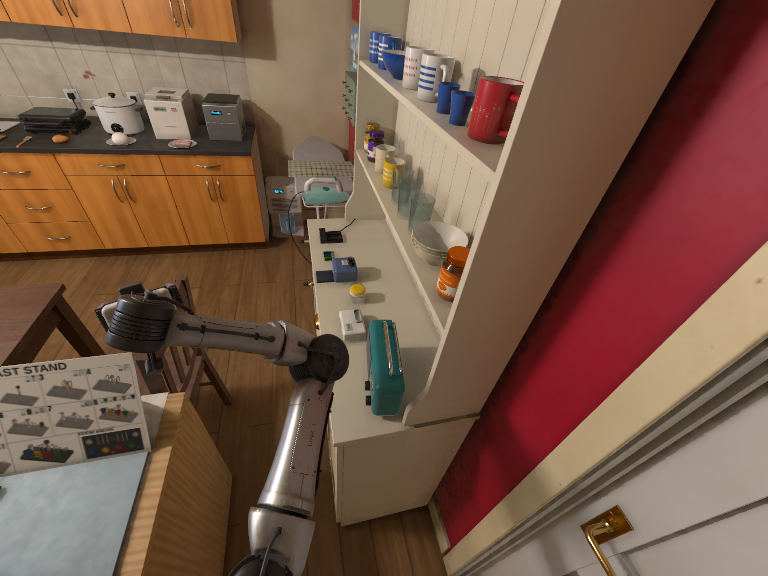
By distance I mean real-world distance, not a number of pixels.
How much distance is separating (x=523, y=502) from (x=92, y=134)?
323.7 cm

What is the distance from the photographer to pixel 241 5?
225.2 centimetres

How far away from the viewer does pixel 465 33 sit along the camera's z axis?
85.6 centimetres

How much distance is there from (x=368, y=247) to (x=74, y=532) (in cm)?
130.5

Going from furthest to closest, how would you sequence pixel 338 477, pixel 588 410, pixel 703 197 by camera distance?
pixel 338 477
pixel 588 410
pixel 703 197

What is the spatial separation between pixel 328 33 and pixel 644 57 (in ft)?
9.010

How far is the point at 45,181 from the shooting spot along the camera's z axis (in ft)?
7.132

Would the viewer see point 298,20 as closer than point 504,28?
No

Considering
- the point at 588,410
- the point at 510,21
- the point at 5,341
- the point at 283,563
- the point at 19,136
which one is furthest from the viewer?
the point at 19,136

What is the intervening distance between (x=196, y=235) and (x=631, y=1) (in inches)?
115.59

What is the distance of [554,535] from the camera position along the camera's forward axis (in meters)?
0.824

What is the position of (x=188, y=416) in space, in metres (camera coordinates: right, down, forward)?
(-0.652, 0.428, 1.082)

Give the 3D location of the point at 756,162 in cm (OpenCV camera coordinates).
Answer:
(41.6, -14.0, 36.2)

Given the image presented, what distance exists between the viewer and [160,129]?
2.289m

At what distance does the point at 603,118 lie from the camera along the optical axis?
43.4 centimetres

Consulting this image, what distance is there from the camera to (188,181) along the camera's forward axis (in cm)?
237.8

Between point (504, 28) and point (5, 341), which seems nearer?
point (504, 28)

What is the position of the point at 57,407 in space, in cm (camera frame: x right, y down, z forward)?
(-84.9, 31.1, 84.4)

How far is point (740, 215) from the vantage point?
379 mm

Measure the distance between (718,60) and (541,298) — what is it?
413mm

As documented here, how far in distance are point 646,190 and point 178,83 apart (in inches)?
121.89

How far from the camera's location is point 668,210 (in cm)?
45.2

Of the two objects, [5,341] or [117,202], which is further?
[117,202]
